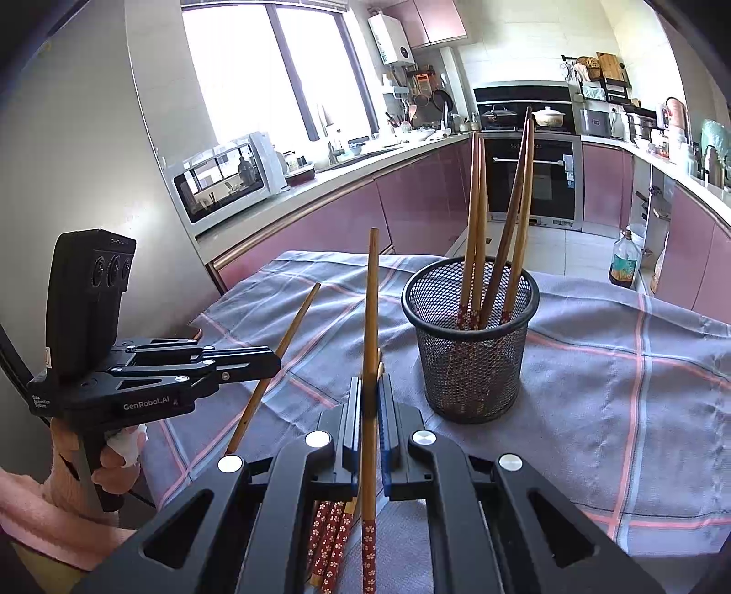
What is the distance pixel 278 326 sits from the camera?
0.36 metres

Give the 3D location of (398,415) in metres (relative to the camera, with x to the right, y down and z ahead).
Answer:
(0.011, 0.034, 0.093)

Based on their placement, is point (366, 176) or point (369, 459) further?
point (366, 176)

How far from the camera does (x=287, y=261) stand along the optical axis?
0.54 m

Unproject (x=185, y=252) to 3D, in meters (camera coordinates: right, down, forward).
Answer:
(-0.373, -0.131, 0.478)

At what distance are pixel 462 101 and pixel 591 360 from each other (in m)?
2.79

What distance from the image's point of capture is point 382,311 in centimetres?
33.2

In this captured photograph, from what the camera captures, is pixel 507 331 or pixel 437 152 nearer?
pixel 507 331

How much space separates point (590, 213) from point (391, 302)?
225.1 cm

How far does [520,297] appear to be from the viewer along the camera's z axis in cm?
17.0

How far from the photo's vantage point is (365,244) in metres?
1.07

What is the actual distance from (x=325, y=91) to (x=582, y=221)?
86.50 inches

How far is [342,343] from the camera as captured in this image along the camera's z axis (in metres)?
0.31

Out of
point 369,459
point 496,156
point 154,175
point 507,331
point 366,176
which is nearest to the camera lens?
point 369,459

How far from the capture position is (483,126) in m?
1.84

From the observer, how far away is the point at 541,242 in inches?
68.47

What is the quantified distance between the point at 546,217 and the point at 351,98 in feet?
6.07

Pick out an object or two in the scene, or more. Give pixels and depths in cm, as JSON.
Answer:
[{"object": "microwave", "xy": [229, 178], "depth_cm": 74.9}]
